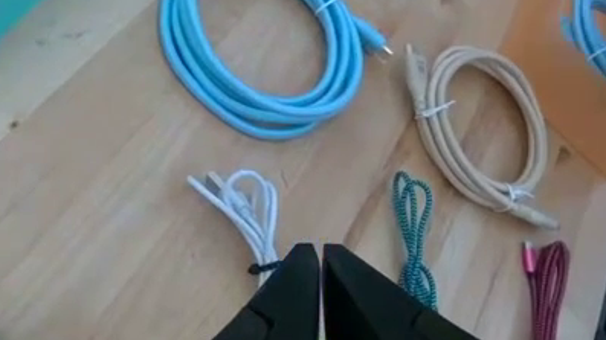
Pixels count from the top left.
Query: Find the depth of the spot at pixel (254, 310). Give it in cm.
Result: 7.3 cm
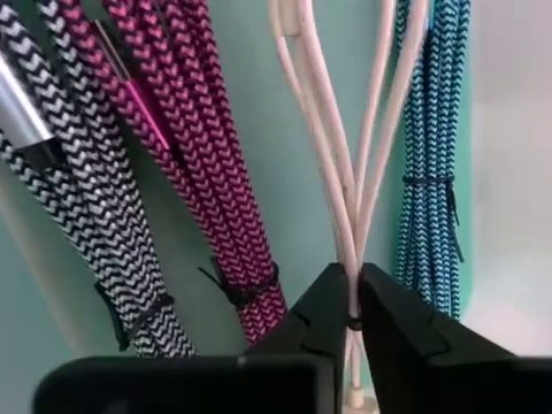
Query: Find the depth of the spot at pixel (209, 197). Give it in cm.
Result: 8.9 cm
